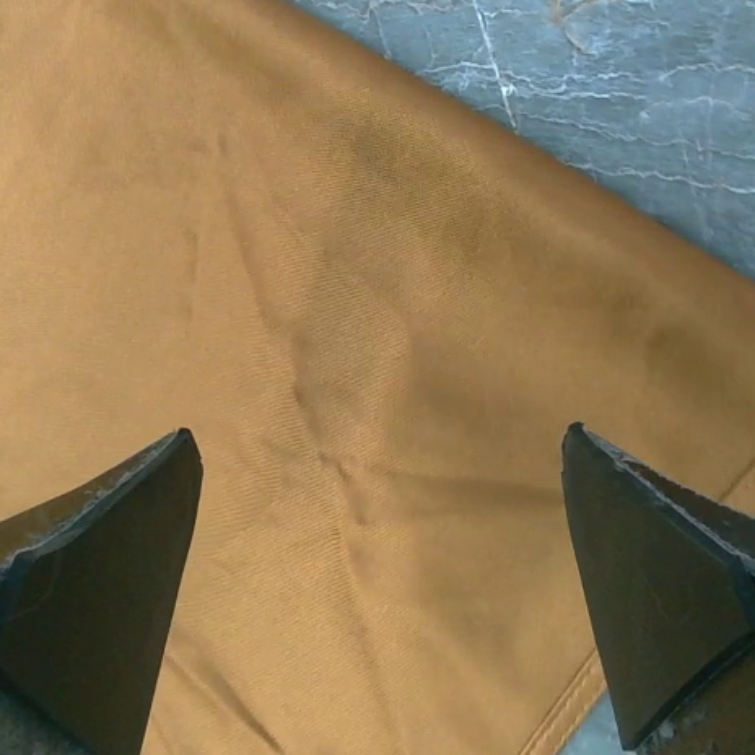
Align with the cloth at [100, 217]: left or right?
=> Left
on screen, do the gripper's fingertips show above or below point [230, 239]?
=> Below
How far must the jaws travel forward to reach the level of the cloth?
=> 4.1 in
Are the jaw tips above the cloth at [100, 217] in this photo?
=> No
